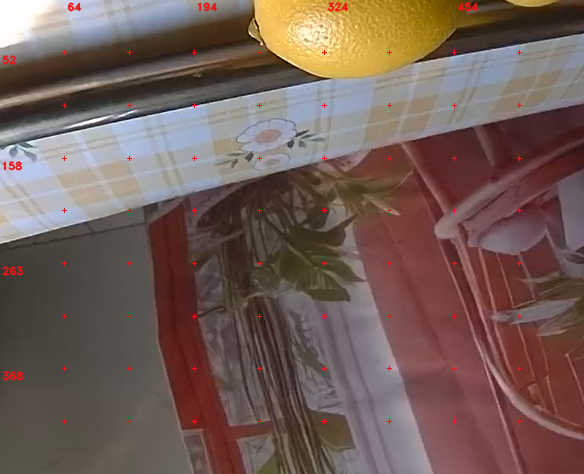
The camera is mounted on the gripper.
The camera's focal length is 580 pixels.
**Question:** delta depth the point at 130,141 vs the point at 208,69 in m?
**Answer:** 0.073 metres

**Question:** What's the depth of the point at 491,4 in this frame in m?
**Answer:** 0.286 metres

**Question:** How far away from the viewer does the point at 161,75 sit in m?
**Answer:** 0.269 metres

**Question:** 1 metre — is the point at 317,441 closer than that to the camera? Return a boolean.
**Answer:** true

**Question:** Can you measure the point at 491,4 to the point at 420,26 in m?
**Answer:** 0.202 metres

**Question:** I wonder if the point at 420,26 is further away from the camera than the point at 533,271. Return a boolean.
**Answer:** false

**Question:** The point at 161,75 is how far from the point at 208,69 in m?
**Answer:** 0.023 metres

